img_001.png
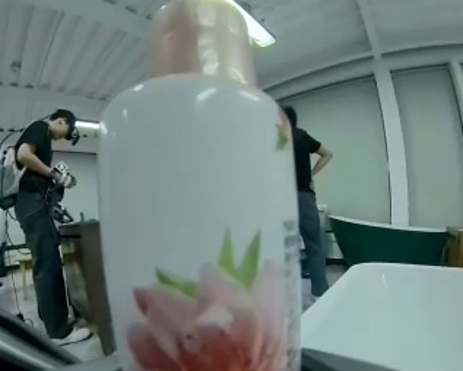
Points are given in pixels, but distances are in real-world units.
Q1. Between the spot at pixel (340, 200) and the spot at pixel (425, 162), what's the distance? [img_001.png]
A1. 1.23 m.

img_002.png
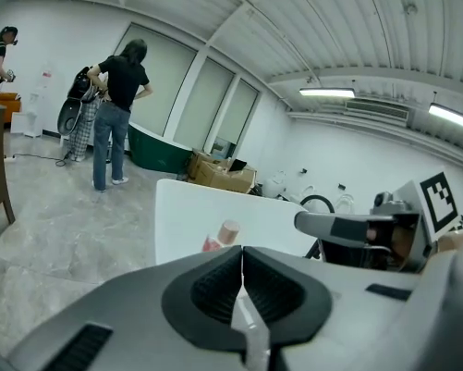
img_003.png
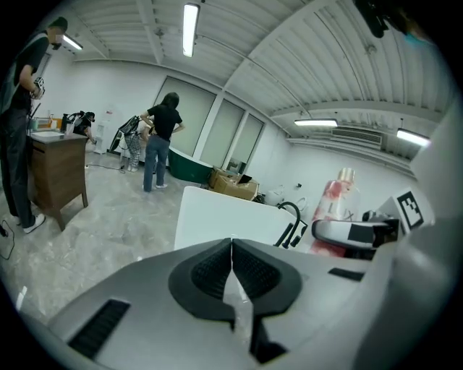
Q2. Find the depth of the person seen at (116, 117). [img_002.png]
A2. 1.05 m.

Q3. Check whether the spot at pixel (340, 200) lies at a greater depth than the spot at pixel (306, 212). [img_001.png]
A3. Yes.

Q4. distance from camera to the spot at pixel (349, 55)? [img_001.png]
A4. 2.76 m.

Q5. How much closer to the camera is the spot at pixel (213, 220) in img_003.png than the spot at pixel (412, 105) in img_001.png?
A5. 1.73 m.

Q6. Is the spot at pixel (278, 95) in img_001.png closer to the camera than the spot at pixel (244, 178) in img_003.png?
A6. No.

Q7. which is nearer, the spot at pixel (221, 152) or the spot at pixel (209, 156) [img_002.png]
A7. The spot at pixel (209, 156).

